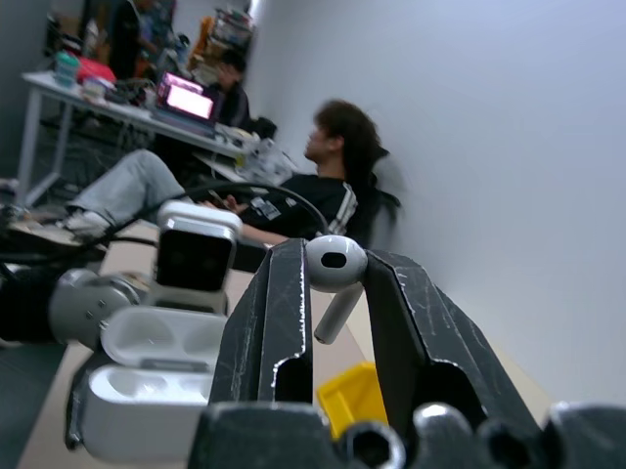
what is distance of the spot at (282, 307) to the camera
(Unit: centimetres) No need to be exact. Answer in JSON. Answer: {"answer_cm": 7}
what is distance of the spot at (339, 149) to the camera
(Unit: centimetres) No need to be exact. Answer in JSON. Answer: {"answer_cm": 120}
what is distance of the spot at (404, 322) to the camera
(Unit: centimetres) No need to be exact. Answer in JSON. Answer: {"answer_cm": 7}
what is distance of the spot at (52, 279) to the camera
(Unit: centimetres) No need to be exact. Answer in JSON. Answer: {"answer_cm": 29}
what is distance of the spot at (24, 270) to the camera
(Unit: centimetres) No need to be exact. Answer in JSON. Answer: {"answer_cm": 29}
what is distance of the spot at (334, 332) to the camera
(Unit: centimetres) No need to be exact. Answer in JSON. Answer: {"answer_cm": 12}
